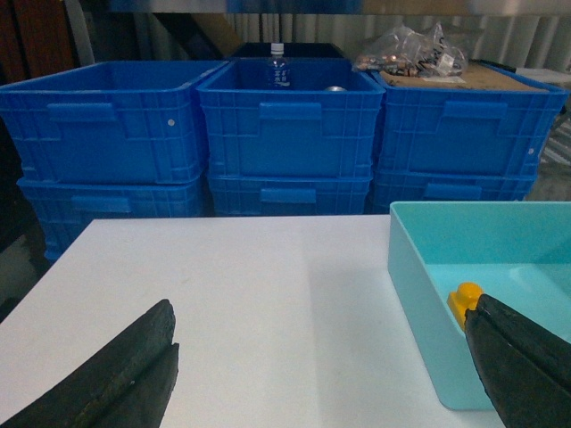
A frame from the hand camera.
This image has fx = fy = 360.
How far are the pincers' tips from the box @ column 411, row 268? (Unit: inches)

12.6 inches

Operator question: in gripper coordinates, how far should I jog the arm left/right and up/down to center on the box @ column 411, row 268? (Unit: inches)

4.8 inches to the right, 6.9 inches down

